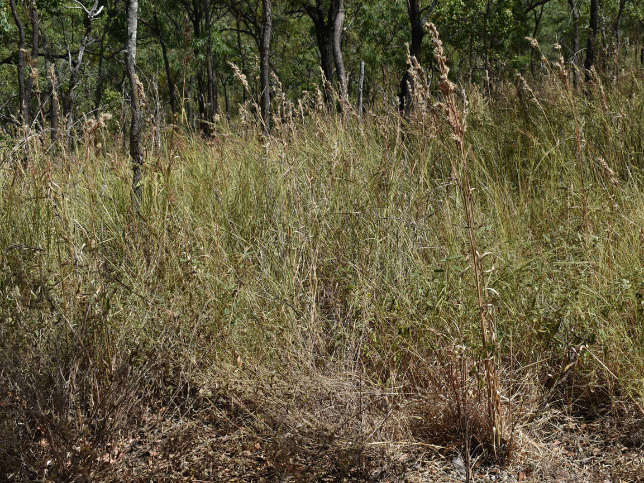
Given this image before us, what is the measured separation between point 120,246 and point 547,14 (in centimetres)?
3103

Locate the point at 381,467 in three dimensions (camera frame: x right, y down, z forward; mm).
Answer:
(222, 838, 1990)

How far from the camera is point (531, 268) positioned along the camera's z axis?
2641 millimetres

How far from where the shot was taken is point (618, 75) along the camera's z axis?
469cm

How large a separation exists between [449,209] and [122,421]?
1921 mm

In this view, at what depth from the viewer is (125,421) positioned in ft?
6.67

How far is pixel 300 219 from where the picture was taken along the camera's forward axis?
2.91 m

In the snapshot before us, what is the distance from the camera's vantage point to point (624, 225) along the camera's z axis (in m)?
2.89

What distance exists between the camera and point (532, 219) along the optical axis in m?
3.29

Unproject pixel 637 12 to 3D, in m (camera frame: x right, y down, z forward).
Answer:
(12.70, -9.22, 21.61)

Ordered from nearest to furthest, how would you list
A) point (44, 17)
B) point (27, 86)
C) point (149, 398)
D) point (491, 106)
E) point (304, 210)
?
point (149, 398) < point (304, 210) < point (491, 106) < point (27, 86) < point (44, 17)

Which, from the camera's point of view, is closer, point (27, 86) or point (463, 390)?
point (463, 390)

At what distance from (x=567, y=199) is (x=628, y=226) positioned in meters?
0.43

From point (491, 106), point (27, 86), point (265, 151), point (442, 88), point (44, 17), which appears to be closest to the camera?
point (442, 88)

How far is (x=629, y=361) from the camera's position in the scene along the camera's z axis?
220cm

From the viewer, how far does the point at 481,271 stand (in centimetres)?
185

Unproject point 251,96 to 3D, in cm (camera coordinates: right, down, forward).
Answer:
(-50, -103, 380)

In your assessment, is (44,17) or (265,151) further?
(44,17)

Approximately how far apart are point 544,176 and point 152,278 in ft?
8.73

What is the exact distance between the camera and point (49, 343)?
2119 mm

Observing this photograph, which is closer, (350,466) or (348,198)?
(350,466)

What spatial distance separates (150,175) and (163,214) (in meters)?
0.25

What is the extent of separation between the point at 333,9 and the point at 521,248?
11577 millimetres
